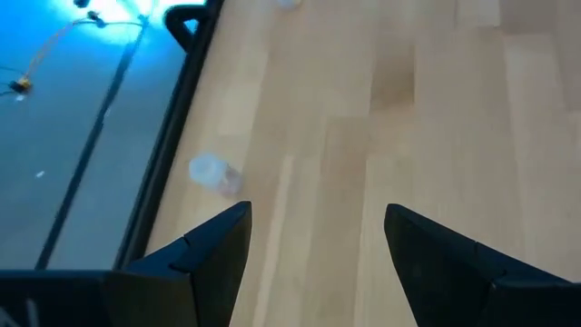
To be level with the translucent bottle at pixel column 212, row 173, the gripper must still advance 17.8cm.
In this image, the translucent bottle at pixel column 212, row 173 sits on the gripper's left.
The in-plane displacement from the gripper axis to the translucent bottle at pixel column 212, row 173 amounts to 9.1cm left and 5.1cm down.
